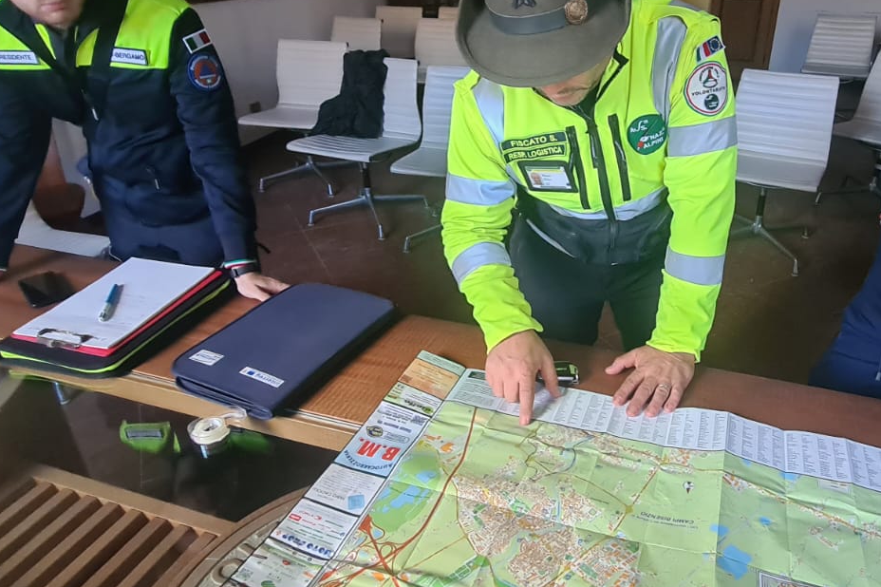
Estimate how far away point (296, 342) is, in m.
1.021
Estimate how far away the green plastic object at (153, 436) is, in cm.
98.2
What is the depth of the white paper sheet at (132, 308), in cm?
114.6
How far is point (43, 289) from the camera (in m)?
1.265
